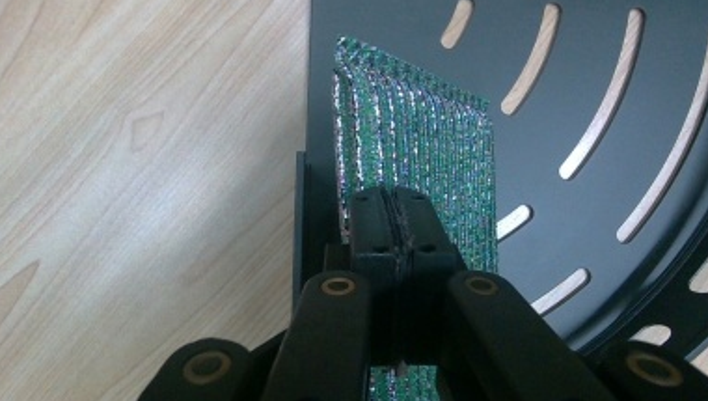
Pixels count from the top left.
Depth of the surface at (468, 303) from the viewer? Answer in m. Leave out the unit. 0.069
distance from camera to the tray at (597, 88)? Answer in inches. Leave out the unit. 7.5
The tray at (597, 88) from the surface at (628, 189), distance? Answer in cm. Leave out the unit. 4.9
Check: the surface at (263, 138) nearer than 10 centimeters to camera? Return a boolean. false
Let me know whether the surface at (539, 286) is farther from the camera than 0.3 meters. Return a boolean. false
